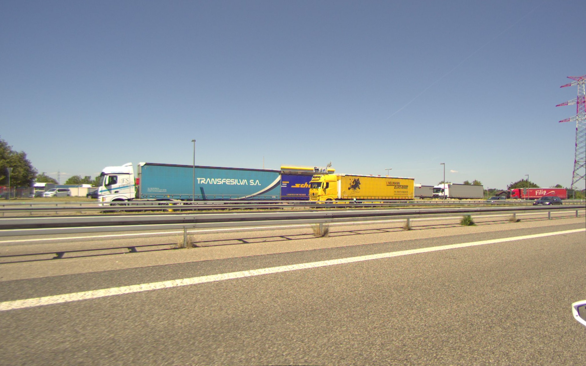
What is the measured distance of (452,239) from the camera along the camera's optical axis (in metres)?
8.69

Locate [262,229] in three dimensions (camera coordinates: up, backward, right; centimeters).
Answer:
(-143, -1010, -112)

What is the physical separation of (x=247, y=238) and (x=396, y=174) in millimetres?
36799

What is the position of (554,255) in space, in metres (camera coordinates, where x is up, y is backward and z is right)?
(-1.55, -6.88, 5.93)

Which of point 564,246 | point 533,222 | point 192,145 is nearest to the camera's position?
point 564,246

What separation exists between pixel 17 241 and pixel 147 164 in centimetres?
1951

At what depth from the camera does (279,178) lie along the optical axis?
32622 millimetres

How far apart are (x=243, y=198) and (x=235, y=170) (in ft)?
9.70

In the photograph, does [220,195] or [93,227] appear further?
[220,195]

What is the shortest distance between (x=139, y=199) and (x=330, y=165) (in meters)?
35.1

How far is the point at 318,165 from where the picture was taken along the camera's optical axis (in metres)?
51.6

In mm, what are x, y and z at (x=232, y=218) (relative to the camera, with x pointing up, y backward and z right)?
(-806, -7464, -1561)

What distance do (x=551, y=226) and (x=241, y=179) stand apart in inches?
952

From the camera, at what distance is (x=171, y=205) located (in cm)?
2397

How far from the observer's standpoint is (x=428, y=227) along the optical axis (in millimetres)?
11217

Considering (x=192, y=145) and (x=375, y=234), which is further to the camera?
(x=192, y=145)

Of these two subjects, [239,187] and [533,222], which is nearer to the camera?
[533,222]

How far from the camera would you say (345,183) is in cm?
3678

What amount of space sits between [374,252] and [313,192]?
28.9m

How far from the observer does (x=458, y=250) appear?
7224 mm

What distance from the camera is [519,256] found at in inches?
260

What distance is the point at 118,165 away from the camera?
24884mm

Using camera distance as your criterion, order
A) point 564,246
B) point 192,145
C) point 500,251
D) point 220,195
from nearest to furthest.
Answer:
point 500,251 < point 564,246 < point 192,145 < point 220,195
